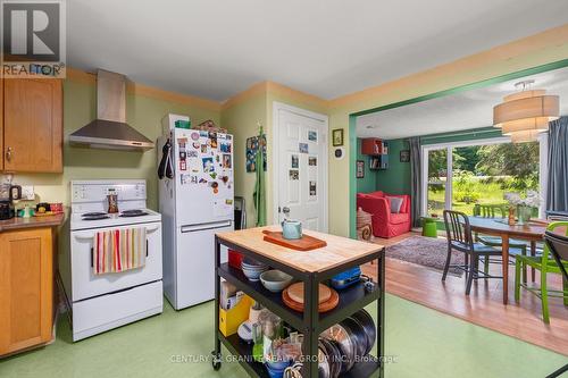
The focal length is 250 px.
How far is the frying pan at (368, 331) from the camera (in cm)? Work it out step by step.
Opposite edges: (356, 312), (371, 349)
Physical size ≈ 22.0 cm
Apparent size = √((371 − 356)² + (349 − 312)²) = 40 px
Depth = focal length × physical size / apparent size = 250 × 22.0 / 40 = 137.5 cm
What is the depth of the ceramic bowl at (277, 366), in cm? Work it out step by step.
Opposite edges: (264, 364), (290, 364)
Physical size ≈ 12.5 cm
Apparent size = 290 − 264 = 26 px
Depth = focal length × physical size / apparent size = 250 × 12.5 / 26 = 120.2 cm
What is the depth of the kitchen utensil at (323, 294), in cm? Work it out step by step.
Opposite edges: (286, 292), (331, 292)
Physical size ≈ 21.2 cm
Apparent size = 331 − 286 = 45 px
Depth = focal length × physical size / apparent size = 250 × 21.2 / 45 = 117.8 cm
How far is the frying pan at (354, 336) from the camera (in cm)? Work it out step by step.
Opposite edges: (347, 318), (365, 356)
Physical size ≈ 22.1 cm
Apparent size = √((365 − 347)² + (356 − 318)²) = 42 px
Depth = focal length × physical size / apparent size = 250 × 22.1 / 42 = 131.5 cm
